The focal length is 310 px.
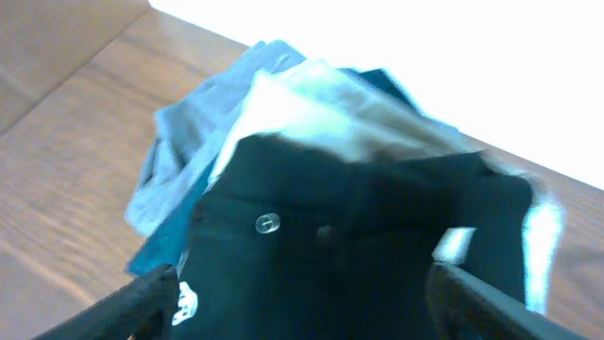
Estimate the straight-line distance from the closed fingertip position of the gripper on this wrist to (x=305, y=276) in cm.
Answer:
10.4

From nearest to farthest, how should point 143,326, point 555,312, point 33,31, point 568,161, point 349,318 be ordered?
1. point 143,326
2. point 349,318
3. point 555,312
4. point 568,161
5. point 33,31

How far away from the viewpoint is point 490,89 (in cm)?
29.8

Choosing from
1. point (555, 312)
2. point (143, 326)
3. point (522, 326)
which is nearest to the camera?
point (522, 326)

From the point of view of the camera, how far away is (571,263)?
0.296 m

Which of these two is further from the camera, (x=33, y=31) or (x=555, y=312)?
(x=33, y=31)

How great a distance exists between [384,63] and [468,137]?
0.132 meters

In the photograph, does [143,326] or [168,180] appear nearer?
[143,326]

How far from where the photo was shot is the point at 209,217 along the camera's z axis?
0.673 ft

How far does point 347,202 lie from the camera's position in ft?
0.680

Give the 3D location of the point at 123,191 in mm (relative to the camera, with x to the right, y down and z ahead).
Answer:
(-194, 22, 325)

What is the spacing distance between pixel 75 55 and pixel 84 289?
0.303m

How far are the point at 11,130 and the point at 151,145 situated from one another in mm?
173

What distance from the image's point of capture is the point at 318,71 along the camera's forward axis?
281mm

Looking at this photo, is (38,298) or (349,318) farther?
(38,298)

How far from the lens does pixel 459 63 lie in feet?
0.966

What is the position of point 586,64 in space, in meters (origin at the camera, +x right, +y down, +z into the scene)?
(0.223, -0.084, 0.240)

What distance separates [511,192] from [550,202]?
0.173m

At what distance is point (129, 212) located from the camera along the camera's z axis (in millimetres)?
299

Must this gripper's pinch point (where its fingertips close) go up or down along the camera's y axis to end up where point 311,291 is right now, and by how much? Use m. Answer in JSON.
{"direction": "down", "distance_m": 0.042}

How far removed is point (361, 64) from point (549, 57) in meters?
0.175

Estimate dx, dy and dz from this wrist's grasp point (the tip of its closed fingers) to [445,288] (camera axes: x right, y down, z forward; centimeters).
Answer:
(3.9, -0.2, -1.3)

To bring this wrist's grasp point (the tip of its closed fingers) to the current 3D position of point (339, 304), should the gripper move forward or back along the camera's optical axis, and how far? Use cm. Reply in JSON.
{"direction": "forward", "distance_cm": 9.5}

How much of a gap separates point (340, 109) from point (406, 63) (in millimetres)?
114

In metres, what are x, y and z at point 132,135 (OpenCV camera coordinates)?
(-0.201, -0.041, 0.357)

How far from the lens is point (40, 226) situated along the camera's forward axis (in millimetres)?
307

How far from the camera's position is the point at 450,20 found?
0.266 m
